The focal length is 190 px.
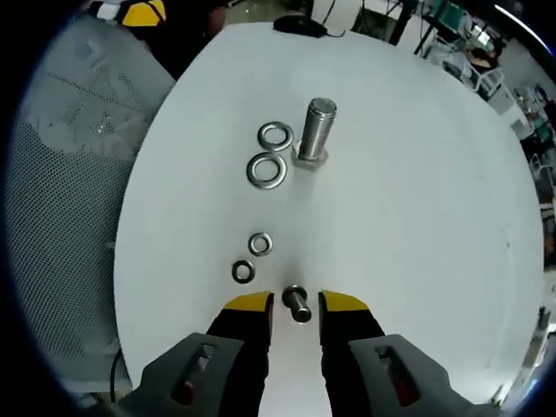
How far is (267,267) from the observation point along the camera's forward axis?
149 millimetres

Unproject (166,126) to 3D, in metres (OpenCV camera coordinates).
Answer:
(-0.140, -0.100, 0.190)

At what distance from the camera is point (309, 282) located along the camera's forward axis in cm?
14.5

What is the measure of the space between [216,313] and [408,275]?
17.9 cm

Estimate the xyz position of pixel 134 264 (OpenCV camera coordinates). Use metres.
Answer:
(-0.147, 0.057, 0.146)

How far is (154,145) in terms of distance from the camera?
183mm

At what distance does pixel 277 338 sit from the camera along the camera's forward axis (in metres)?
0.13

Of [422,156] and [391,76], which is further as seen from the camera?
[391,76]

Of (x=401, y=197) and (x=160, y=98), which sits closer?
(x=401, y=197)

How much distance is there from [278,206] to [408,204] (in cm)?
13.4

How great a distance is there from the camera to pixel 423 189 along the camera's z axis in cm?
16.8

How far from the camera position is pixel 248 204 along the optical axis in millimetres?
163

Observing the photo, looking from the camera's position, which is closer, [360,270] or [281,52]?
[360,270]

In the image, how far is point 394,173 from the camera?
0.565ft

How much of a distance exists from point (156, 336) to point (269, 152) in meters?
0.22

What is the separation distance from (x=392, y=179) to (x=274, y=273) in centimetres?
14.8

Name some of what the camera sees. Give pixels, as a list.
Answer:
- small stud (298,304)

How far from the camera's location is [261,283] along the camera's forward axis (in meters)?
0.14
